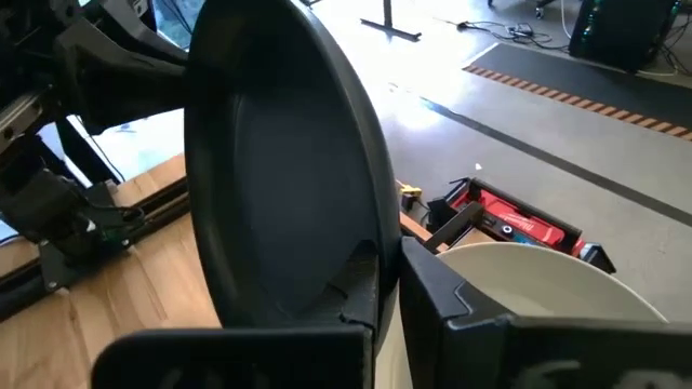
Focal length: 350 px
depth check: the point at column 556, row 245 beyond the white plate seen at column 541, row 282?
yes

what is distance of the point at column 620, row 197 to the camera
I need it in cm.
The point at column 620, row 197 sits about 158.6 cm away.

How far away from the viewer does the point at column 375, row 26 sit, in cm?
The depth is 333.1 cm.

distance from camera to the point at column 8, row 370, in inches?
That's 17.8 in.

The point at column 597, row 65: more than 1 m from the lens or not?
yes

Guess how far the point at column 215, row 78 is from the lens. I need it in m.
Roughly 0.196 m.

